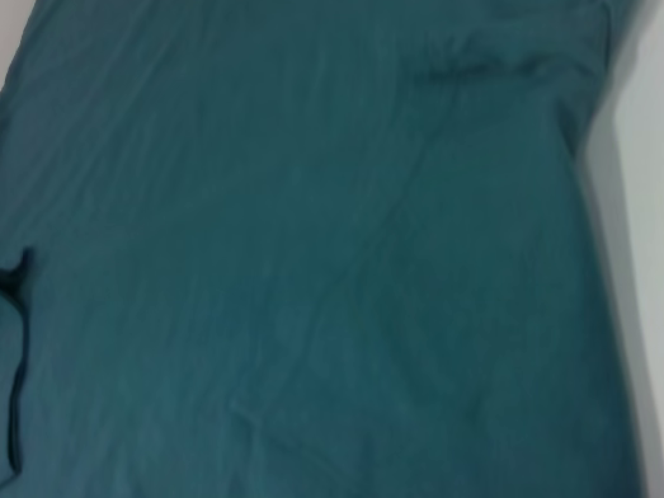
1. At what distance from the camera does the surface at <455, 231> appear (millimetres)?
About 286 mm.
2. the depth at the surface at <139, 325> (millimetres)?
About 393 mm.
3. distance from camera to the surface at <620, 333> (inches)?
About 9 in.
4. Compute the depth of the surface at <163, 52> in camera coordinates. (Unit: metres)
About 0.52 m.
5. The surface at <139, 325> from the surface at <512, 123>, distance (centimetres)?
About 21 cm.
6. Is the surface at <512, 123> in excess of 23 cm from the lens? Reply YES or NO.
YES.
